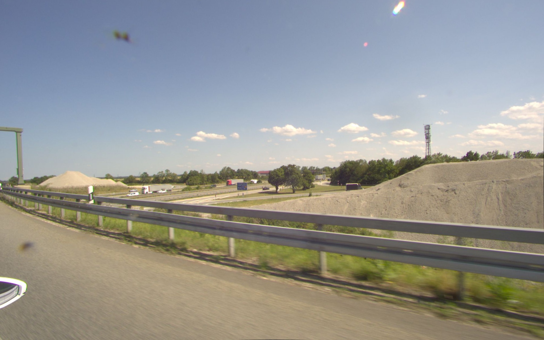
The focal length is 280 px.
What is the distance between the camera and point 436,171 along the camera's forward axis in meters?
41.2

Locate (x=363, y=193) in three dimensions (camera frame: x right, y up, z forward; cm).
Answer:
(1539, -296, 4679)

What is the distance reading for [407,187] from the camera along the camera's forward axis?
4097cm

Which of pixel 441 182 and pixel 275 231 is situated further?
pixel 441 182

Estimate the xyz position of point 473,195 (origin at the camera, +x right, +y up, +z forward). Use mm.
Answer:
(21638, -2045, 29969)

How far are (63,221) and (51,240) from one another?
165 inches

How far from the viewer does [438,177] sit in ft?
131

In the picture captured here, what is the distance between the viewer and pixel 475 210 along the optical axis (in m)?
28.3

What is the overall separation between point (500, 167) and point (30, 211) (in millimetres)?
47841

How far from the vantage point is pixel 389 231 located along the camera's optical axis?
30.5 metres

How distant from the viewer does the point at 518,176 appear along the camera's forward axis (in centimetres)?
3458

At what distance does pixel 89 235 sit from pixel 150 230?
5.12ft

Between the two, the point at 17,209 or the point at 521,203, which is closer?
the point at 17,209

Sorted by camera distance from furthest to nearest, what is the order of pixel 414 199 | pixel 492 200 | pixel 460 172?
pixel 460 172
pixel 414 199
pixel 492 200

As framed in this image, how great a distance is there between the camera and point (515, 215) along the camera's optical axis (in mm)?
25802

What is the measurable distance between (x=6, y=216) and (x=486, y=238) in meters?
33.9

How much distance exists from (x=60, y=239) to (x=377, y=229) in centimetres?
3009

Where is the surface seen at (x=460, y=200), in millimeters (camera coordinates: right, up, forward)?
(20279, -2650, 30005)

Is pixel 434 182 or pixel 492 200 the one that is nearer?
pixel 492 200

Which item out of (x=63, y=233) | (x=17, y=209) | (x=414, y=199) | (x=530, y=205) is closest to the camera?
(x=63, y=233)

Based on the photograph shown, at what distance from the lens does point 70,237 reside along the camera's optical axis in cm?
740

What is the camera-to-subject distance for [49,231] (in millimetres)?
8399

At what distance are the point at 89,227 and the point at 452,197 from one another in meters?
33.9
